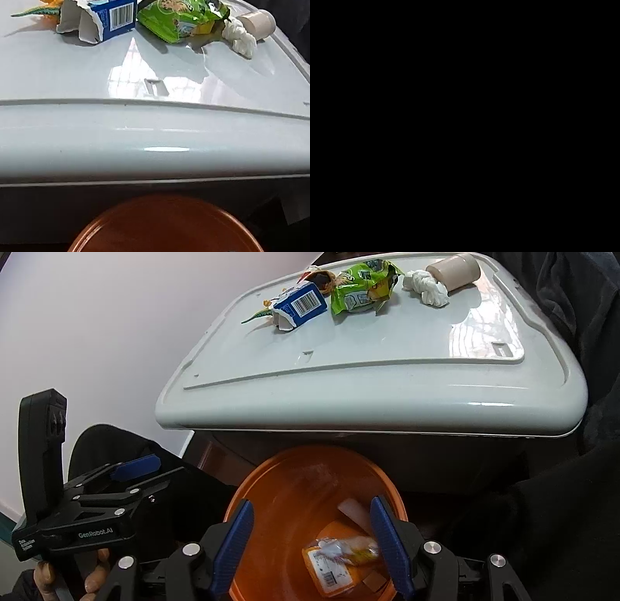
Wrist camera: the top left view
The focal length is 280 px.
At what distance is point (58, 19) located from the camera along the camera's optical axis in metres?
0.31

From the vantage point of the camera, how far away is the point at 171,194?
0.28m

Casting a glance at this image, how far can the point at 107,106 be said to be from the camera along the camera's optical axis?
0.23 metres

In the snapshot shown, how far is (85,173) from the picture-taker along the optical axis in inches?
7.43

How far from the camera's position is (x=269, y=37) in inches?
18.99

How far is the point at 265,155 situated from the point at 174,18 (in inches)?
7.38

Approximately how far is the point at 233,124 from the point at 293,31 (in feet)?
1.22

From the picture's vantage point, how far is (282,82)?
364 millimetres

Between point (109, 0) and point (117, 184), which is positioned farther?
point (109, 0)

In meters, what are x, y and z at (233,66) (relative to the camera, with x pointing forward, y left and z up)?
(0.349, -0.103, 0.081)

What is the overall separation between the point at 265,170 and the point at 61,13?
28.2cm

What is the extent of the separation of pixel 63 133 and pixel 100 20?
0.16 metres

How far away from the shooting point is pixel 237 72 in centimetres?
33.9

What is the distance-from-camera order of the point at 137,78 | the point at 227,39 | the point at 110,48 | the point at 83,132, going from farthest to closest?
the point at 227,39 → the point at 110,48 → the point at 137,78 → the point at 83,132

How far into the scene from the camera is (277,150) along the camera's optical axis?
0.25 meters

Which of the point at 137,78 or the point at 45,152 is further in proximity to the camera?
the point at 137,78

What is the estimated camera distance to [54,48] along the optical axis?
0.28m

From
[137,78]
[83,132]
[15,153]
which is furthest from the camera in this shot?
[137,78]

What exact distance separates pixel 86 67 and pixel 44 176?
0.13 metres

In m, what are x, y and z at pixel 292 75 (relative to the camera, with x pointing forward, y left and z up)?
(0.396, -0.219, 0.090)

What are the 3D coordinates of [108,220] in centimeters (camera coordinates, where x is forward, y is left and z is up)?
(25.0, 4.4, -9.0)

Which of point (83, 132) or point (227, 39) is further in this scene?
point (227, 39)

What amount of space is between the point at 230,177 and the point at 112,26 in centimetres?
21.1
